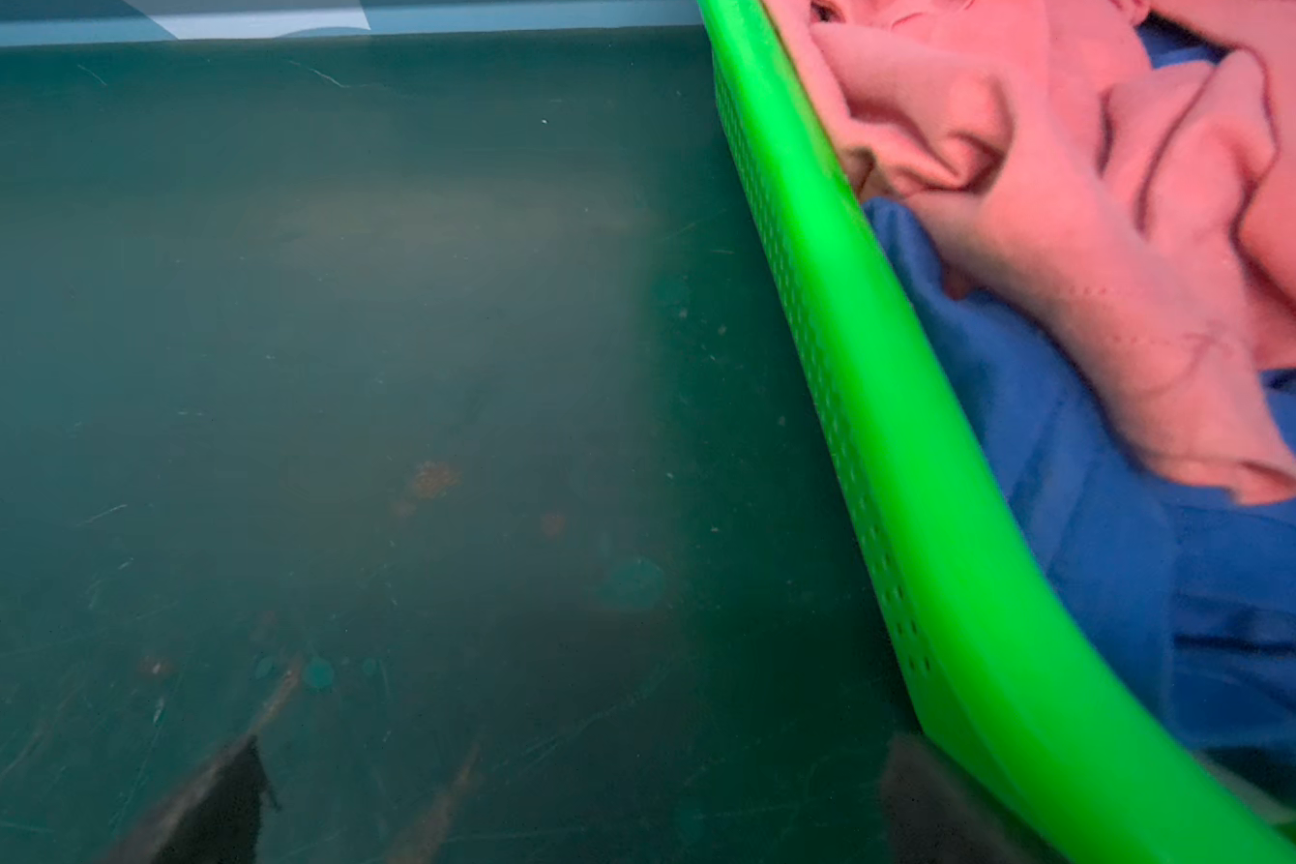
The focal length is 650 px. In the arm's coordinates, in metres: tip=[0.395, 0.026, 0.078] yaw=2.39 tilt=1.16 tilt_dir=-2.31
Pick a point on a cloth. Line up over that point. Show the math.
Cloth: pixel (1224, 220)
Going straight down, the gripper lands at: (561, 857)
Error right in the picture ≈ 0.146 m
Error up in the picture ≈ 0.097 m
Picture right, in the arm's axes = (cos(yaw), sin(yaw)) = (cos(2.39), sin(2.39)) = (-0.731, 0.683)
Picture up, in the arm's axes = (-sin(yaw), cos(yaw)) = (-0.683, -0.731)
Move = error right · picture right + error up · picture up = 0.146 · (-0.731, 0.683) + 0.097 · (-0.683, -0.731) = (-0.173, 0.029) m
Goal = tip + move = (0.395, 0.026) + (-0.173, 0.029) = (0.222, 0.055) m
Distance to move = √((-0.173)² + 0.029²) = 0.175 m
Lined up before the move (within 0.02 m)? 0.175 ≥ 0.02, so no
